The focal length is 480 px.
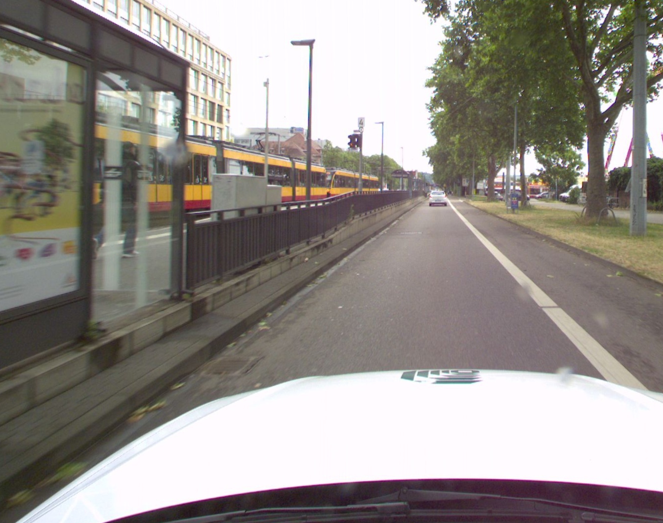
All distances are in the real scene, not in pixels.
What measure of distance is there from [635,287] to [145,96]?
696 centimetres

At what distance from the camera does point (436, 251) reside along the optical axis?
11.9 m

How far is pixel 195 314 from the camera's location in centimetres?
583

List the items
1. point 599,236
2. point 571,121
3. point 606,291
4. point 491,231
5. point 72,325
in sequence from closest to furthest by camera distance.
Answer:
1. point 72,325
2. point 606,291
3. point 599,236
4. point 491,231
5. point 571,121

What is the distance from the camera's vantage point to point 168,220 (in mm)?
5472

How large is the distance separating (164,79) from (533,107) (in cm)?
3601

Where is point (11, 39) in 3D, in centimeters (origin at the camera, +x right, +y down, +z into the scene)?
(-200, -142, 338)

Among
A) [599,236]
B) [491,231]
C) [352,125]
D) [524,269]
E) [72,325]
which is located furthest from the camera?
[352,125]

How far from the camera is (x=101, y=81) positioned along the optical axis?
430cm

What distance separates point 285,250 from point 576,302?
5195mm

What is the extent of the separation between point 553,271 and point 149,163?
6.91 metres

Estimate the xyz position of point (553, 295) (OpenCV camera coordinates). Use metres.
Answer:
(3.20, 0.52, 6.57)

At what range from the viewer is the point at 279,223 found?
877 centimetres

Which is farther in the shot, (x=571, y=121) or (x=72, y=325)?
(x=571, y=121)

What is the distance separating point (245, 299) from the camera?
6735 millimetres

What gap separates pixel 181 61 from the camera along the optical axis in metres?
5.23

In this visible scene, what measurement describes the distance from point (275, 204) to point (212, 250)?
8.40 ft

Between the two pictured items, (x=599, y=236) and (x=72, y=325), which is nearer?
(x=72, y=325)

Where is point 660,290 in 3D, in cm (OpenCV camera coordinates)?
(487, 48, 643)

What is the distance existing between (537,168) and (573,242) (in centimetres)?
6763

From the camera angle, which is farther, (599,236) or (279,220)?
(599,236)

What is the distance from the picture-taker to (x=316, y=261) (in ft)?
32.5

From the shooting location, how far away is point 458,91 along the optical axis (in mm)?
33841
